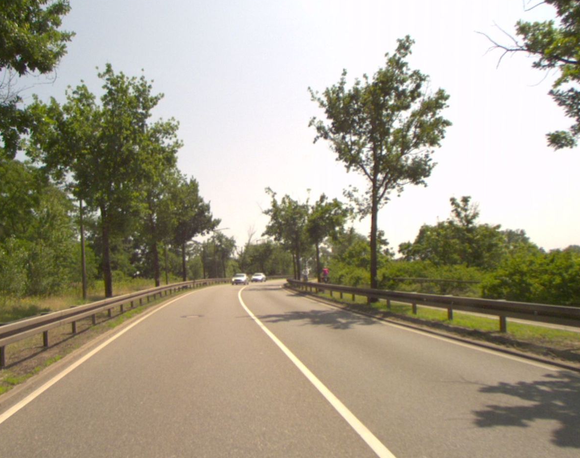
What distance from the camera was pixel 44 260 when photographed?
960 inches

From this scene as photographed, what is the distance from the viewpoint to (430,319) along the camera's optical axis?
13841 mm

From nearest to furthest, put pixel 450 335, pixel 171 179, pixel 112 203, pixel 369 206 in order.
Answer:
pixel 450 335 < pixel 112 203 < pixel 369 206 < pixel 171 179

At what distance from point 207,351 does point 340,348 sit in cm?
281

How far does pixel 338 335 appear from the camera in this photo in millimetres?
11432

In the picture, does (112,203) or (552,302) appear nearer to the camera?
(552,302)

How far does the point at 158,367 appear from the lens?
294 inches

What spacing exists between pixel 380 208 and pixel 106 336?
1213cm

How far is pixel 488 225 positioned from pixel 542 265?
426 inches

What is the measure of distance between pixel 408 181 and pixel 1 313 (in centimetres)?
1599

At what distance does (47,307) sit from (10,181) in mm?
17461

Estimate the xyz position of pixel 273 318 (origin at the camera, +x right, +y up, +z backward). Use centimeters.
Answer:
(-65, -307, -1526)

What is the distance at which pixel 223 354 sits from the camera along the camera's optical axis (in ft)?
28.7

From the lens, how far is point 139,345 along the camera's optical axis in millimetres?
9678

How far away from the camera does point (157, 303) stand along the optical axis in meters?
21.4

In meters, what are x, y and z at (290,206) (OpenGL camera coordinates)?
(-0.39, 2.09, -44.76)

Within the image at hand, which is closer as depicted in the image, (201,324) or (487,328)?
(487,328)

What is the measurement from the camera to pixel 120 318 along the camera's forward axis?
14.7m

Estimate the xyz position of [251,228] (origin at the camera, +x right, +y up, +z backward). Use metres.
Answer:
(-7.32, -0.03, -77.66)

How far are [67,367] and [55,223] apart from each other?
81.6ft

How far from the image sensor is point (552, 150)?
7907 mm

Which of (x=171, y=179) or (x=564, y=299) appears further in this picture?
(x=171, y=179)

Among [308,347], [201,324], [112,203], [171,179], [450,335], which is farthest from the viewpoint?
[171,179]
